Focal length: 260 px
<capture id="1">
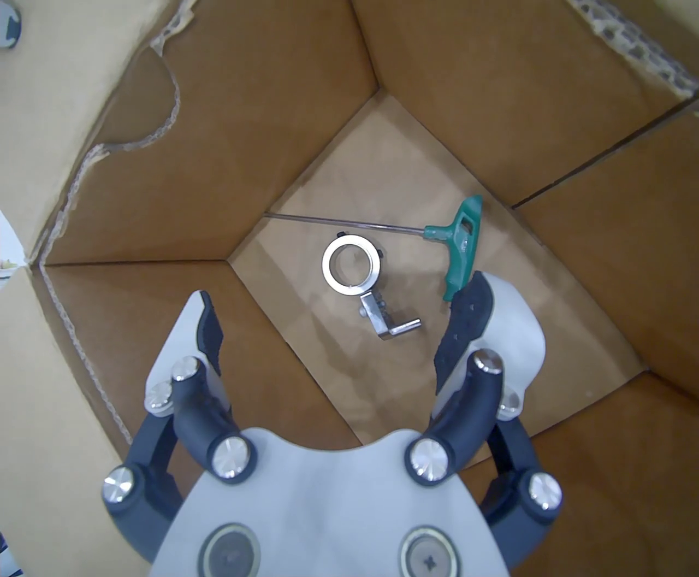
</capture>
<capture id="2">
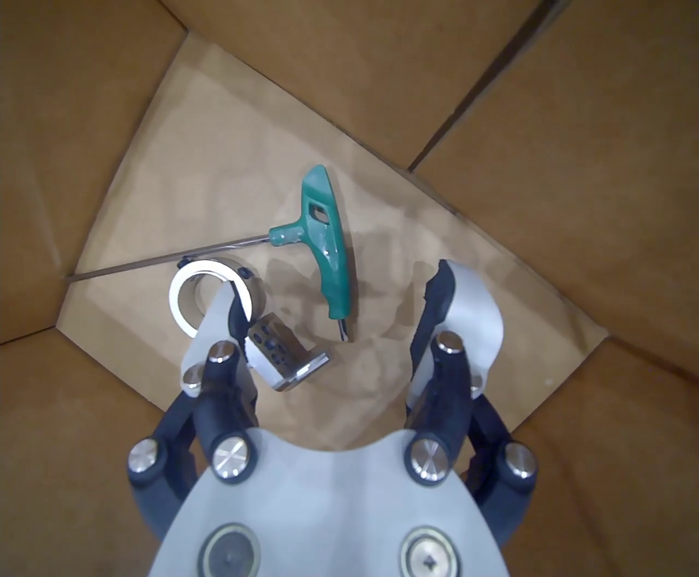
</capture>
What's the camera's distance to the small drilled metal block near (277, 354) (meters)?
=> around 0.145 metres
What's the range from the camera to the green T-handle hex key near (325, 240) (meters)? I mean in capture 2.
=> around 0.129 metres
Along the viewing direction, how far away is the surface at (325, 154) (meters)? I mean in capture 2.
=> around 0.136 metres
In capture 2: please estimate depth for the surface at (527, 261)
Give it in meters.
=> around 0.131 metres
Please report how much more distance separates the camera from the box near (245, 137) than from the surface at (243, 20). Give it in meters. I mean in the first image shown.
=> around 0.055 metres
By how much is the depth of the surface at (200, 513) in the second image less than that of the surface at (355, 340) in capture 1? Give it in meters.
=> 0.180 metres
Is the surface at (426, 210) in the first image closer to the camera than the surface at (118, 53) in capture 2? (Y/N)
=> N
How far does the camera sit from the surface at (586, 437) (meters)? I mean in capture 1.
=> around 0.152 metres
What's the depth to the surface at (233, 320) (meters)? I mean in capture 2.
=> around 0.099 metres
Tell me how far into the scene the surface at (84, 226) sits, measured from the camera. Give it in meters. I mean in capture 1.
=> around 0.139 metres
